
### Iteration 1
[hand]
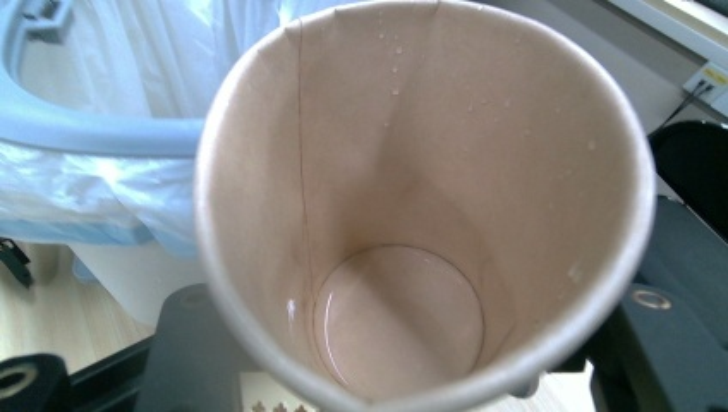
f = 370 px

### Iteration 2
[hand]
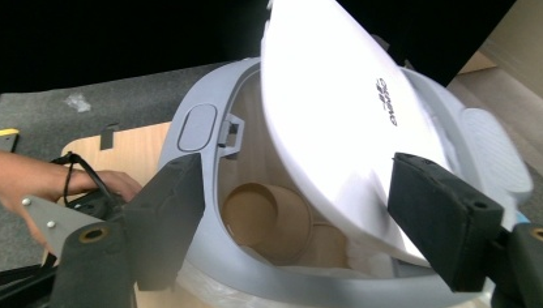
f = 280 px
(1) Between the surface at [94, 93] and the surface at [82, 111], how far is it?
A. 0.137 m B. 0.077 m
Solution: A. 0.137 m
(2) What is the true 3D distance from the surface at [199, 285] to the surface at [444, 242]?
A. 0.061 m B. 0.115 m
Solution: B. 0.115 m
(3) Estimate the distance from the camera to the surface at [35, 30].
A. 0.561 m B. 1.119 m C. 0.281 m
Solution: B. 1.119 m
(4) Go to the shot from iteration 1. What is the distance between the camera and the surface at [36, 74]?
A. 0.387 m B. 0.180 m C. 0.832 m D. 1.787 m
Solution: B. 0.180 m
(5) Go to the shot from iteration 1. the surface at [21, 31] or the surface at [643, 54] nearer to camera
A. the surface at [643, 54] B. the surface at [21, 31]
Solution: B. the surface at [21, 31]
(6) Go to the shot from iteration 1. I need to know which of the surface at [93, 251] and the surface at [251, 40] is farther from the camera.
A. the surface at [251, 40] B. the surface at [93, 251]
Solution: A. the surface at [251, 40]
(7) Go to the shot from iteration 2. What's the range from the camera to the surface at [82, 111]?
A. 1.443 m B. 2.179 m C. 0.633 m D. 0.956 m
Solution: A. 1.443 m
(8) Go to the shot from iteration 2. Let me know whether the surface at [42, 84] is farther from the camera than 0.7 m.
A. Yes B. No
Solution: A. Yes
